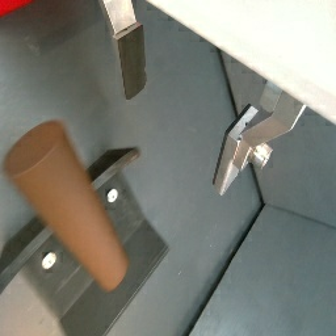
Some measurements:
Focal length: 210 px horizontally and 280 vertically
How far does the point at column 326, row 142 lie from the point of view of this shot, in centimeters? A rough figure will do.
33
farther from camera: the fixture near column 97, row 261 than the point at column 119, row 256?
no
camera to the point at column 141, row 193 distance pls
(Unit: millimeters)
256
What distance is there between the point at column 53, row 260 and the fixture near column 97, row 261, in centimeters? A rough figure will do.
5
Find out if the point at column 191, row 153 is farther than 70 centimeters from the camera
no
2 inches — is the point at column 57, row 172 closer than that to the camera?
no
